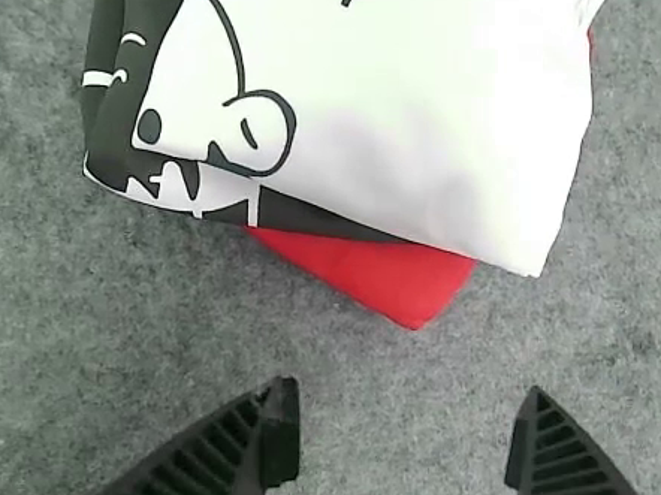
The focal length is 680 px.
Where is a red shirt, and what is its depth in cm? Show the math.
Location: (365, 271)
Endpoints: (269, 248), (453, 297)
Size in pixels = sqrt((453 - 269)^2 + (297 - 248)^2) = 190 px
Real size: about 7.3 cm
Depth = focal length * real size / size in pixels = 680 * 7.3 / 190 = 26.1 cm
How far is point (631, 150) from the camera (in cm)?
31.8
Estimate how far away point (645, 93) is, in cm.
32.0
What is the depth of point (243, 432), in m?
0.12
